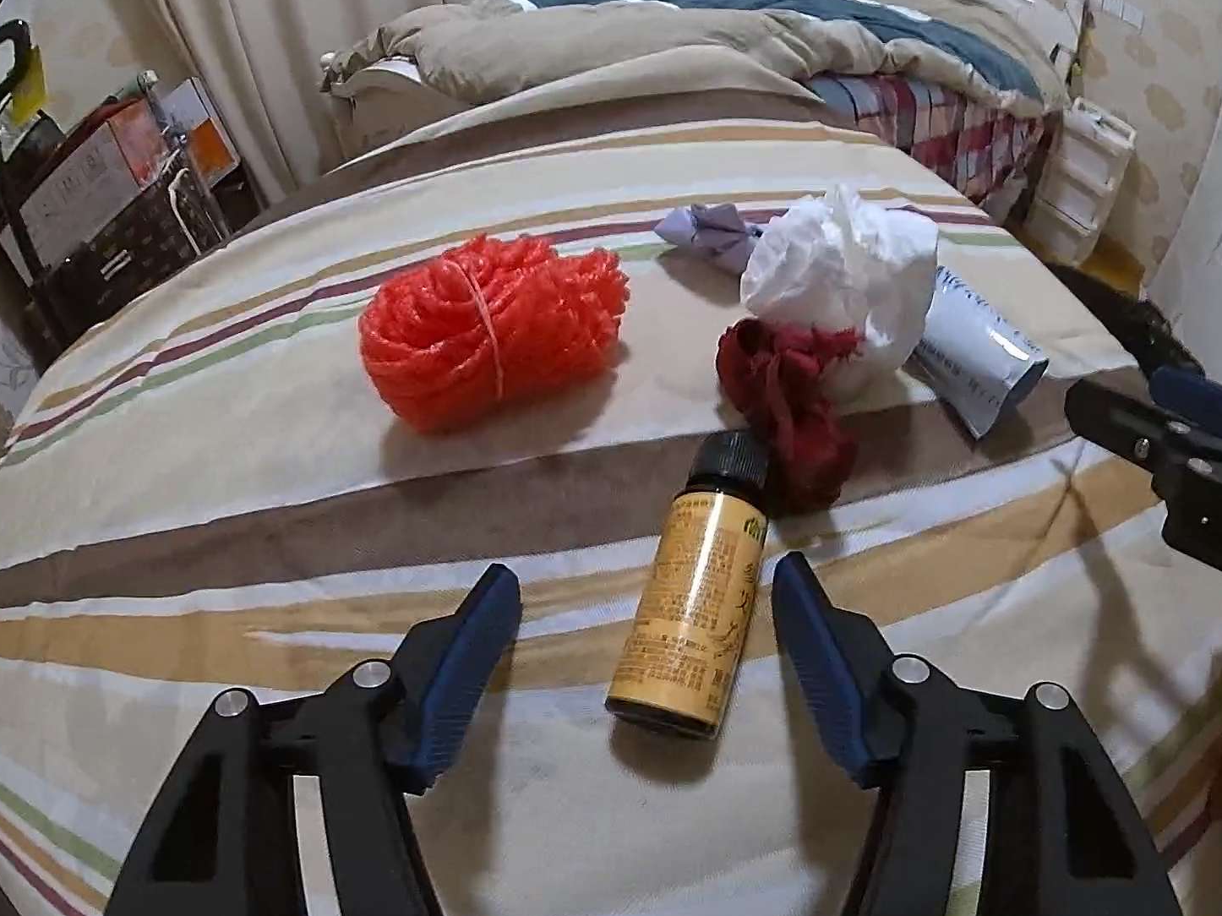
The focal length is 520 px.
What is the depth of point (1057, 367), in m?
0.156
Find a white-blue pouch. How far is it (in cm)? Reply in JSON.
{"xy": [975, 356], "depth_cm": 13.7}
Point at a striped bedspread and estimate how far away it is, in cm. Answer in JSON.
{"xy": [214, 466], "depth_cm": 15.2}
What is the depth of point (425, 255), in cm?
22.0
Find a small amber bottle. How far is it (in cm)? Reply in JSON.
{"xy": [693, 608], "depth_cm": 9.7}
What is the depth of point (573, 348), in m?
0.144
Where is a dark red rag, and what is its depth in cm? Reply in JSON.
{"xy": [786, 398], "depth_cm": 12.2}
